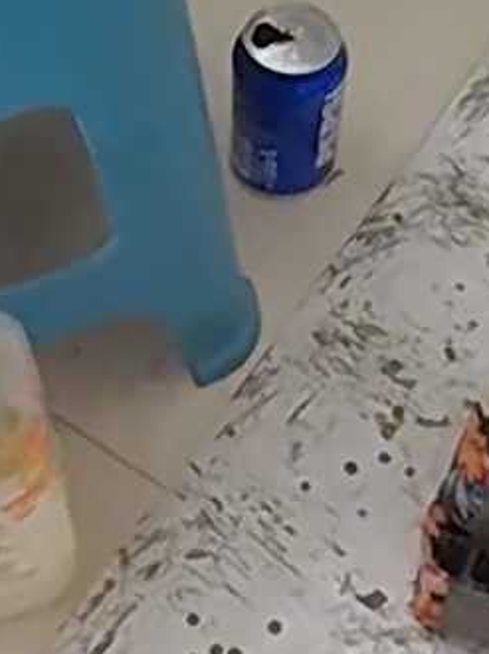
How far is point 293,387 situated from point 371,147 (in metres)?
0.174

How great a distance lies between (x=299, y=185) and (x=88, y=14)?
29.0 cm

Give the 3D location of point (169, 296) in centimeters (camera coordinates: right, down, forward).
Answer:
(-3.8, -1.6, 57.6)

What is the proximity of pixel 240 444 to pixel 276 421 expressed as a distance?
2.4cm

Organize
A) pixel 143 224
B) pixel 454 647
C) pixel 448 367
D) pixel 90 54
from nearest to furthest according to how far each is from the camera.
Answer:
pixel 90 54, pixel 143 224, pixel 454 647, pixel 448 367

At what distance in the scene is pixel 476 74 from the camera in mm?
748

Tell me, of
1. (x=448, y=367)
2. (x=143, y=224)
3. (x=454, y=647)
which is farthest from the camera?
(x=448, y=367)

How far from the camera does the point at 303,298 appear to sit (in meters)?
0.665

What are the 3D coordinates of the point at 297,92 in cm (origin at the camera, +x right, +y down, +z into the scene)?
(2.9, -12.9, 62.0)

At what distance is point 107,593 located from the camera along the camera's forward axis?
0.583 m

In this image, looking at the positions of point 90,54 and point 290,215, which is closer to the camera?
point 90,54

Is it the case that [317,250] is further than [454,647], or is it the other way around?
[317,250]

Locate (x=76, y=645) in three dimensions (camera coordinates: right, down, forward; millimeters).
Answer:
(-80, 149, 572)

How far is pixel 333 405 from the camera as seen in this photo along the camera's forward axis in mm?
633

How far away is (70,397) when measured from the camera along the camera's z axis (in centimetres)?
60.6

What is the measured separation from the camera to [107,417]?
0.612 meters

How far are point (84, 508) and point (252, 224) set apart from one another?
0.646ft

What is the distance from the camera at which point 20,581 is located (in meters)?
0.541

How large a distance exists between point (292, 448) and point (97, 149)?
0.229 m

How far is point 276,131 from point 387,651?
0.278 m

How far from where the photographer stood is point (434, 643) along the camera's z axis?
0.579 meters

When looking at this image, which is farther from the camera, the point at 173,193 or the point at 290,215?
the point at 290,215

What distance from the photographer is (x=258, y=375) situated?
64.2 centimetres
